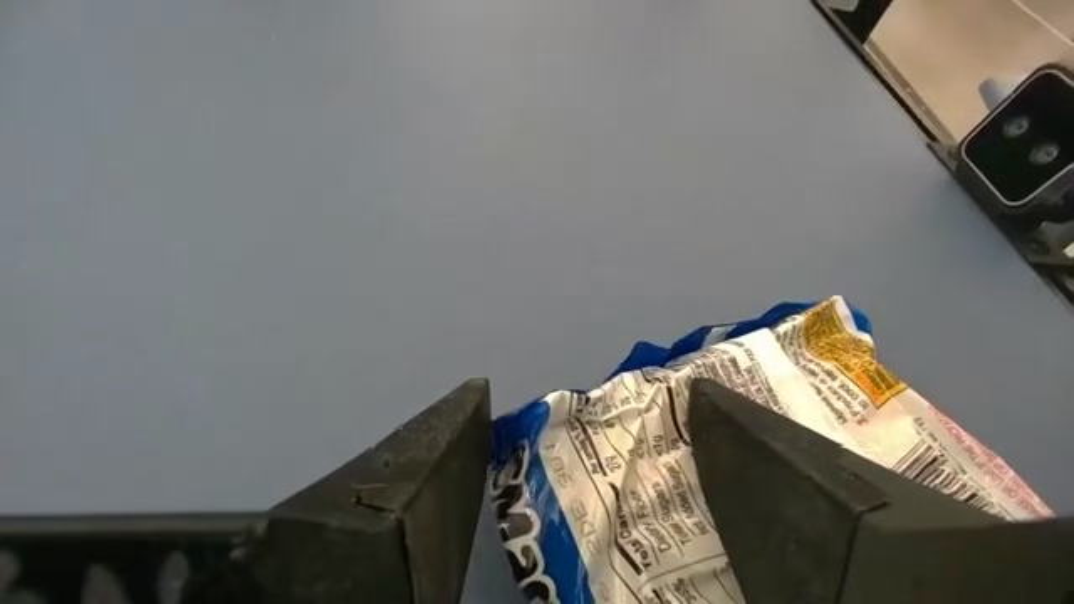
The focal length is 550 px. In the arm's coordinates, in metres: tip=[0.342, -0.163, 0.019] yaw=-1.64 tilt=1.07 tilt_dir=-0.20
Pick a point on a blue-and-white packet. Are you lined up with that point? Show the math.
Blue-and-white packet: pixel (640, 475)
Going straight down, the gripper lands at: (592, 401)
Gap right in the picture ≈ 0.005 m
Gap up in the picture ≈ -0.018 m
Picture right, in the arm's axes = (cos(yaw), sin(yaw)) = (cos(-1.64), sin(-1.64)) = (-0.069, -0.998)
Picture up, in the arm's axes = (-sin(yaw), cos(yaw)) = (0.998, -0.069)
Move = gap right · picture right + gap up · picture up = 0.005 · (-0.069, -0.998) + (-0.018) · (0.998, -0.069) = (-0.018, -0.004) m
New position = tip + move = (0.342, -0.163) + (-0.018, -0.004) = (0.324, -0.167) m
Distance to move = √((-0.018)² + (-0.004)²) = 0.018 m
Lined up (within 0.02 m)? 0.018 < 0.02, so yes
